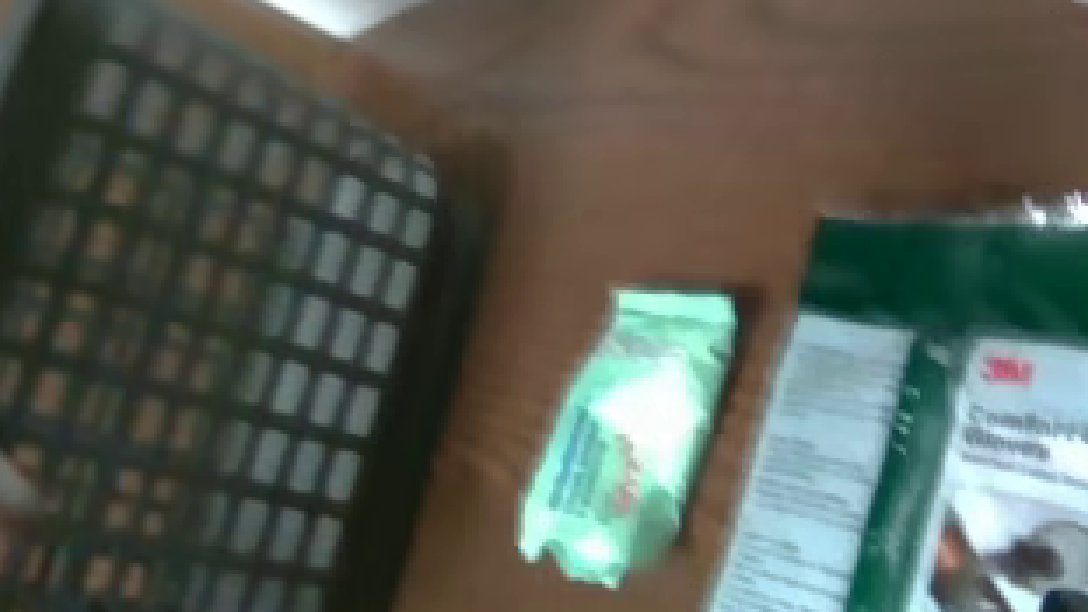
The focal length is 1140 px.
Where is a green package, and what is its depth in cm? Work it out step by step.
Pixel: (599, 512)
Edge pixels: (580, 580), (673, 290)
Size in pixels = √((673 - 580)² + (580 - 290)²) = 305 px
Real size ≈ 12.9 cm
Depth = focal length × real size / size in pixels = 1140 × 12.9 / 305 = 48.2 cm
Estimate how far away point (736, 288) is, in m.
0.48
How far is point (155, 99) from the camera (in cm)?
54.5
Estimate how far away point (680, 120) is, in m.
0.56
